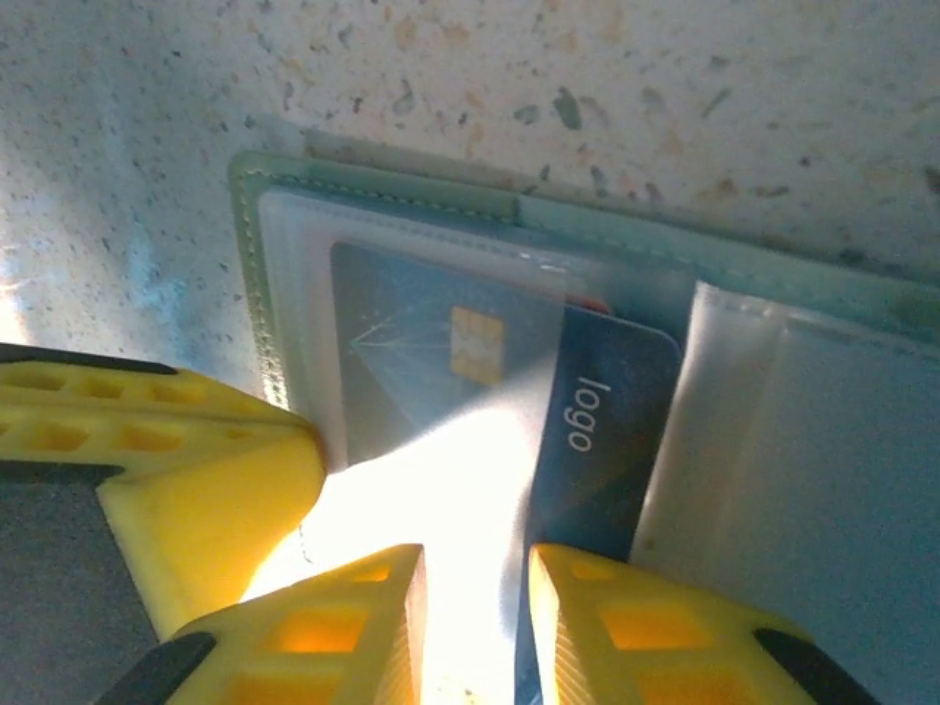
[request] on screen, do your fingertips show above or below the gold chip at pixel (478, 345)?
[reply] Below
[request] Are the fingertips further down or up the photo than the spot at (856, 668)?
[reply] Up
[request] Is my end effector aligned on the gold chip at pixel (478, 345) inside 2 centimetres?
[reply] No
